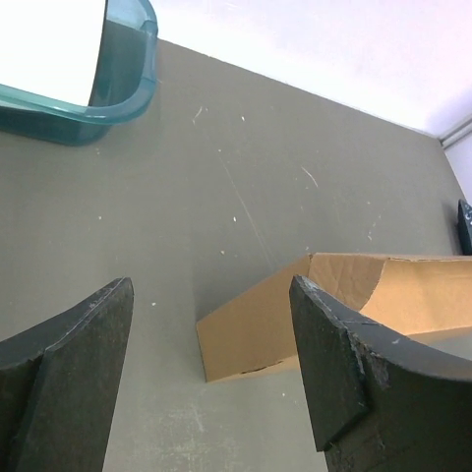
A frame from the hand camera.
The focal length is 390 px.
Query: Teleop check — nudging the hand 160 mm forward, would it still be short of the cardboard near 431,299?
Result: No.
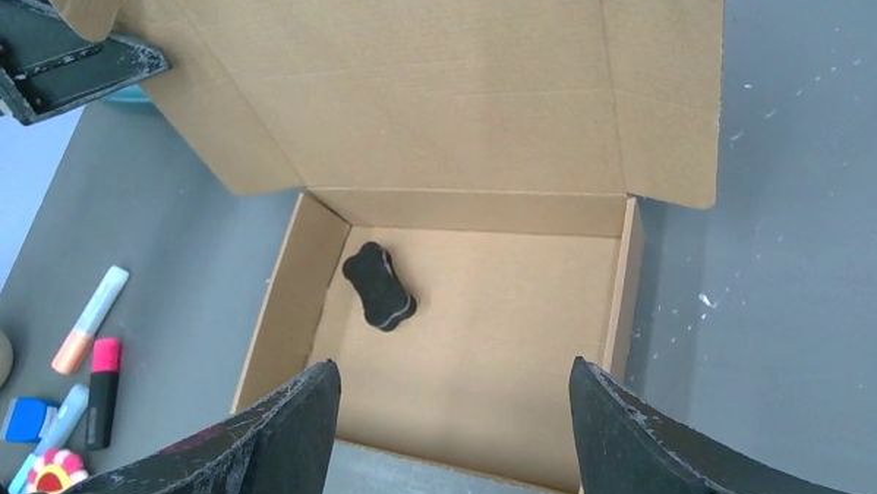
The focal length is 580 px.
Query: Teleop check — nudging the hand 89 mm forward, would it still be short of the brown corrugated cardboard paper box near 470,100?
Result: Yes.
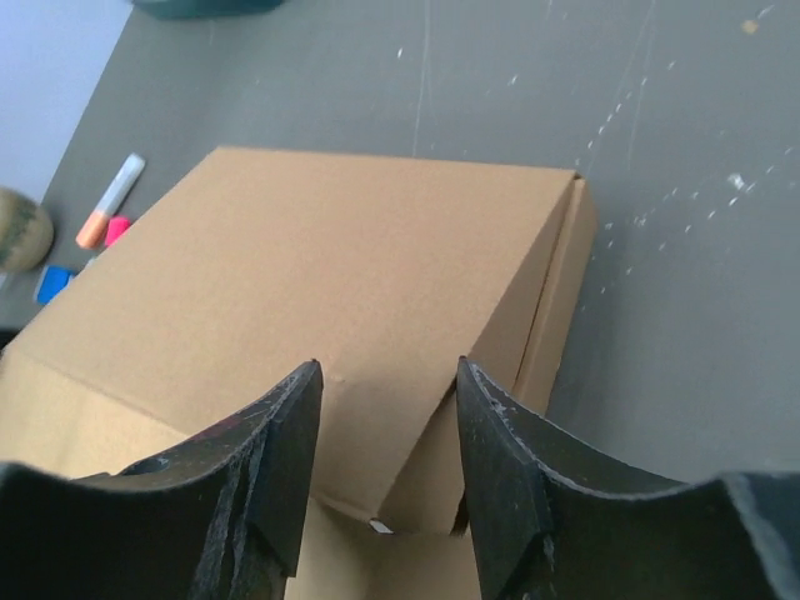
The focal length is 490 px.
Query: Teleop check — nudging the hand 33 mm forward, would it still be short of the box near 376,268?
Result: Yes.
